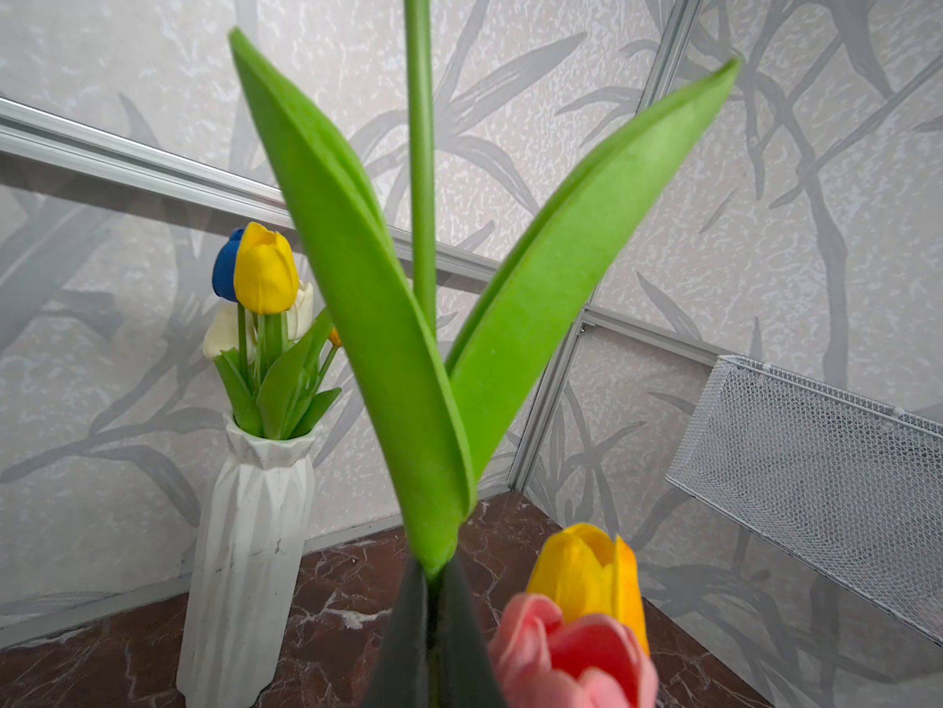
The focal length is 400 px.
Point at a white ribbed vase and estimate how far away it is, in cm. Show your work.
Position in the image: (256, 514)
Endpoints: (194, 559), (295, 579)
Span in the image = √((295 − 194)² + (579 − 559)²) = 103 px
Actual span ≈ 7.7 cm
Depth = focal length × actual span ÷ span in the image = 400 × 7.7 ÷ 103 = 29.9 cm
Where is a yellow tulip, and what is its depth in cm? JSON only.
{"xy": [264, 261], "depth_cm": 19.9}
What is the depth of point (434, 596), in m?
0.08
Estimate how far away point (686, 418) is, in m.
0.65
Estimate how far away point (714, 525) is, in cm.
61.3
